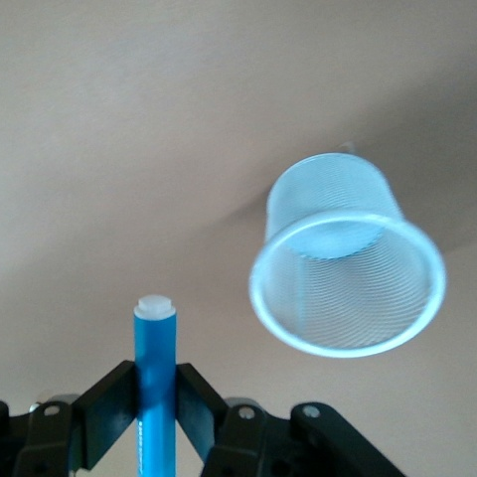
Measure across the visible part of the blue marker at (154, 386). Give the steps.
Real size: about 1.4 cm
Opposite edges: (138, 386), (175, 386)
Size in pixels = 175 - 138 = 37 px
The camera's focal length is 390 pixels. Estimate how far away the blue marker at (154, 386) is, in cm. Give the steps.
Distance from the camera = focal length * real size / size in pixels = 390 * 1.4 / 37 = 14.8 cm
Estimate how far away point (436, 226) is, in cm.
26.0
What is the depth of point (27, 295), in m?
0.394
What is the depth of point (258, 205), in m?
0.283
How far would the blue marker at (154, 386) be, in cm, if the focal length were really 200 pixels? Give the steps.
Distance from the camera = focal length * real size / size in pixels = 200 * 1.4 / 37 = 7.6 cm
